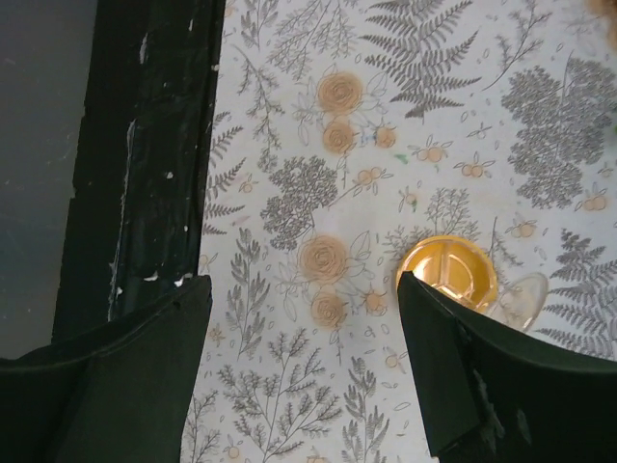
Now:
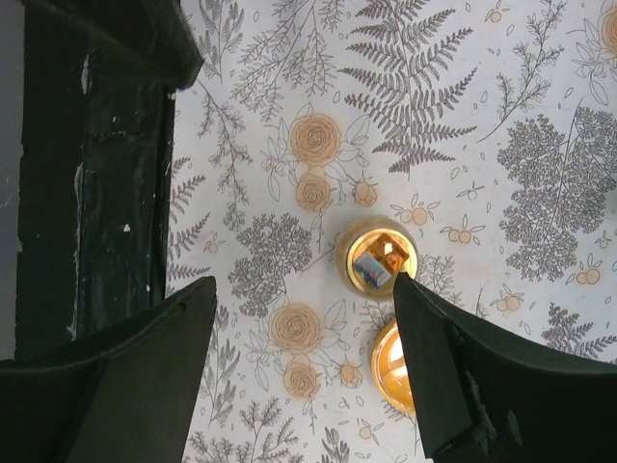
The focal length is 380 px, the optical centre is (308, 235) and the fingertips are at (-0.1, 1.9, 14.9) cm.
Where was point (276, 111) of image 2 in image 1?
[305, 71]
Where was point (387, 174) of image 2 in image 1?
[403, 119]
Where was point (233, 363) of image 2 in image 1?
[263, 294]
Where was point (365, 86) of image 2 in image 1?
[382, 49]
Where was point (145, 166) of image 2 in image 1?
[189, 122]
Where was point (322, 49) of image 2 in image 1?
[345, 21]
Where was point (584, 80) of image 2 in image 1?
[572, 37]
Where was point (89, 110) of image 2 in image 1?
[143, 78]
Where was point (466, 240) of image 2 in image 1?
[478, 174]
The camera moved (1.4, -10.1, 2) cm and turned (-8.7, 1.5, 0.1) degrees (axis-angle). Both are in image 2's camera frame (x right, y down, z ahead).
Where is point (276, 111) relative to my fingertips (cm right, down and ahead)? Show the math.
In image 1: (305, 71)
Lens distortion: small
With the camera's turn undone = (305, 71) rotated by (8.7, -1.5, -0.1) degrees = (294, -3)
Disparity in y = -3 − 111 = -114 px
Pixels from centre = -3 − 235 = -238 px
Depth = (focal length × move down − pixels from centre × move ahead) / disparity = (380 × (-10.1) − (-238) × 2) / (-114) = (-3838 − (-476)) / (-114) = -3362 / (-114) = 29.5 cm
Right of the camera = (x − centre x) × depth / focal length = (276 − 308) × 29.5 / 380 = -2.5 cm
Down from the camera = (y − centre y) × depth / focal length = (111 − 235) × 29.5 / 380 = -9.6 cm
From the fingertips = (right, down, depth) − fingertips = (-2.5, -9.6, 29.5) − (-0.1, 1.9, 14.9) = (-2.4, -11.5, 14.6) cm
If I closed now, would that point be between the fingertips? no
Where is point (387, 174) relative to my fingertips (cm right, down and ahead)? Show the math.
In image 1: (403, 119)
Lens distortion: small
With the camera's turn undone = (403, 119) rotated by (8.7, -1.5, -0.1) degrees = (398, 53)
Disparity in y = 53 − 174 = -121 px
Pixels from centre = 53 − 235 = -182 px
Depth = (focal length × move down − pixels from centre × move ahead) / disparity = (380 × (-10.1) − (-182) × 2) / (-121) = (-3838 − (-364)) / (-121) = -3474 / (-121) = 28.7 cm
Right of the camera = (x − centre x) × depth / focal length = (387 − 308) × 28.7 / 380 = 6.0 cm
Down from the camera = (y − centre y) × depth / focal length = (174 − 235) × 28.7 / 380 = -4.6 cm
From the fingertips = (right, down, depth) − fingertips = (6.0, -4.6, 28.7) − (-0.1, 1.9, 14.9) = (6.1, -6.5, 13.8) cm
If I closed now, would that point be between the fingertips? no
